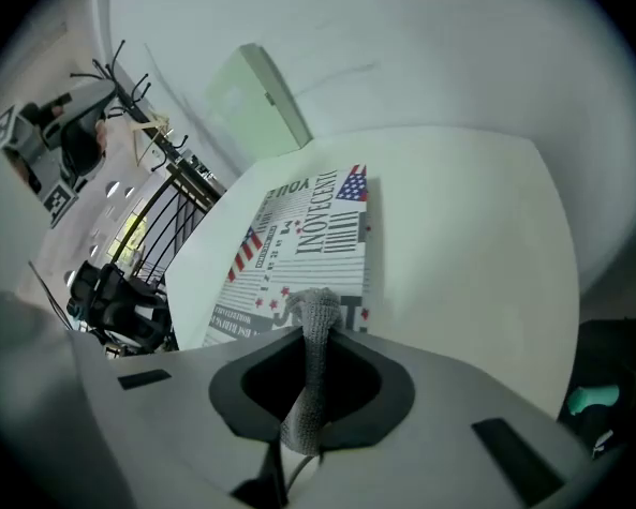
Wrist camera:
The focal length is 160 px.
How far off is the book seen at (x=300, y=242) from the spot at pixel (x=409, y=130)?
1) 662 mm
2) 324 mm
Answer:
2)
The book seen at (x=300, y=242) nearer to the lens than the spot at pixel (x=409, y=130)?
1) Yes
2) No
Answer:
1)
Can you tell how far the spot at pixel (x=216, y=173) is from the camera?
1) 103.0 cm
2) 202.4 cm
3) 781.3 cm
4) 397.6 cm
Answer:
1)
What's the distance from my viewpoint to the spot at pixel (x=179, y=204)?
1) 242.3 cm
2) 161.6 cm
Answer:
1)
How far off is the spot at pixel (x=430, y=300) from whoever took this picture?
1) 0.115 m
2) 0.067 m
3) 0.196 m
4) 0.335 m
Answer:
1)
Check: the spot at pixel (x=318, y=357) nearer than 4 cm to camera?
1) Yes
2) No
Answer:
2)
